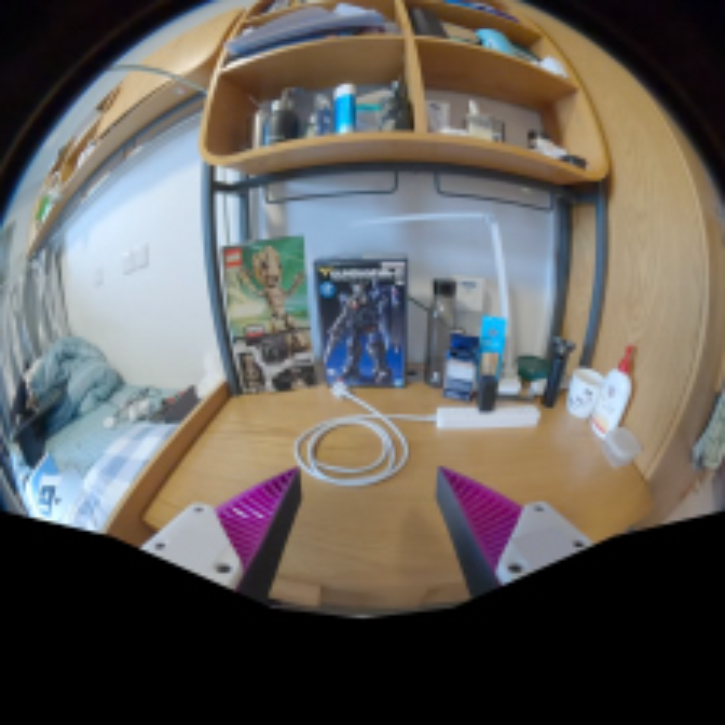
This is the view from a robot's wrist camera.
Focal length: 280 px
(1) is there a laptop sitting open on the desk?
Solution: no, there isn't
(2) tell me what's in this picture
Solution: a two-jawed gripper with purple ribbed fingers faces a wooden desk with a coiled cord, a power strip, two model kit boxes and some bottles, with shelves above and a bed off to the left.
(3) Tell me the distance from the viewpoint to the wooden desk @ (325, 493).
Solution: 39.4 cm
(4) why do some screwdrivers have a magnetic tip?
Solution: it holds steel screws on the tip so they don't drop while you line them up.
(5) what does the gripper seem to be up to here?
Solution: it looks like it's getting ready to handle the white cord lying on the desk.
